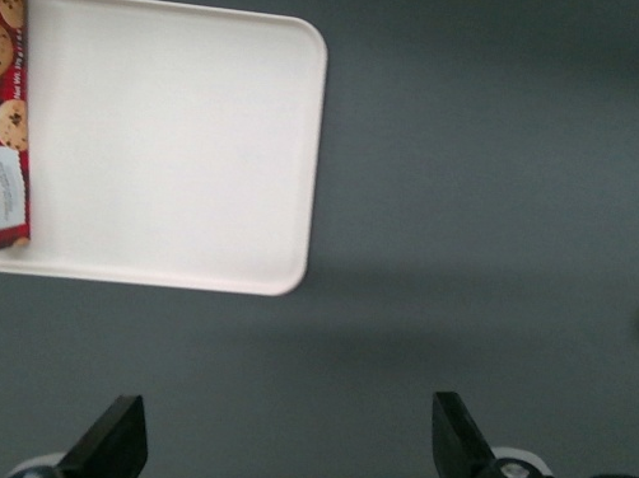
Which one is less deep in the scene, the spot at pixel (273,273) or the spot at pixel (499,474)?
the spot at pixel (499,474)
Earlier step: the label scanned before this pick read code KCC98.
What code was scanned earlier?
KCC98
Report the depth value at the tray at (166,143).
47.7 centimetres
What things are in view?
White tray, red cookie package, gripper fingers
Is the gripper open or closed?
The gripper is open.
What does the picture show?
A white tray with a red cookie package at its left side rests on a dark grey surface, with two black gripper fingers at the bottom edge.
